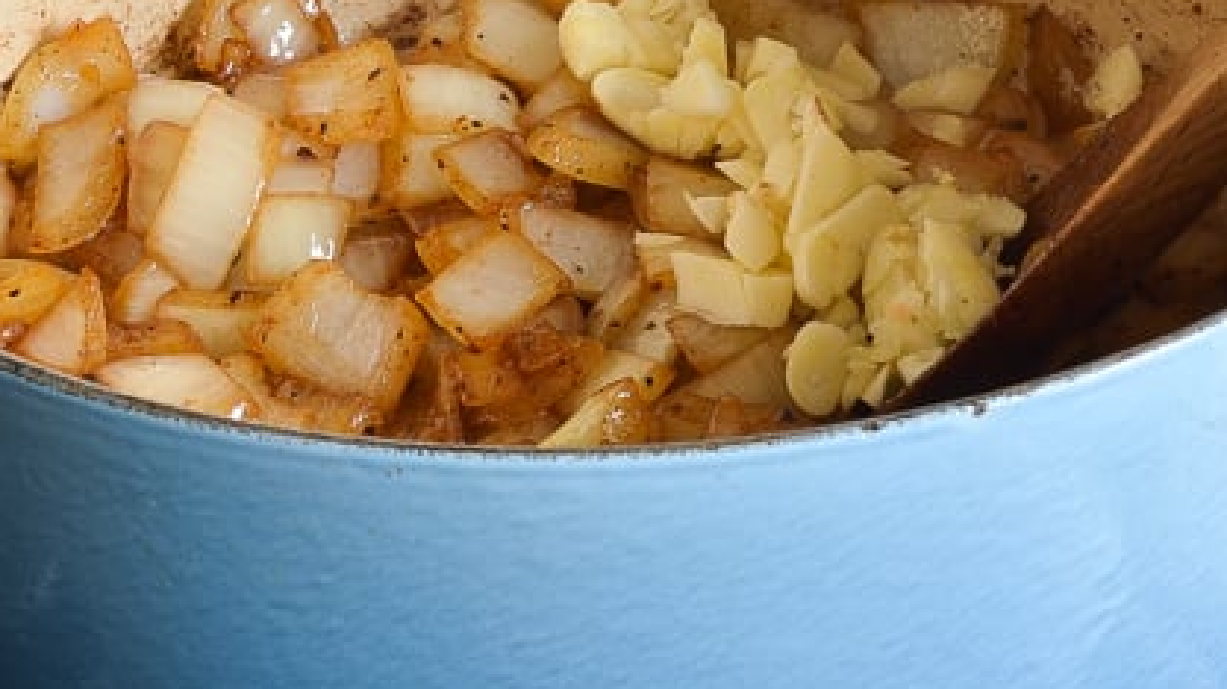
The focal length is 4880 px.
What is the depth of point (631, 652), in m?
0.566
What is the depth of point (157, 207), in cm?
76.6
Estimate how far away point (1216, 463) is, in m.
0.574
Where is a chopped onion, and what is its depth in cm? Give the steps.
Position in the image: (213, 192)
Endpoints: (180, 278), (242, 104)
Span in pixels = sqrt((242 - 180)**2 + (278 - 104)**2) = 185 px
Real span ~ 2.9 cm
Distance = focal length * real span / span in pixels = 4880 * 2.9 / 185 = 76.5 cm
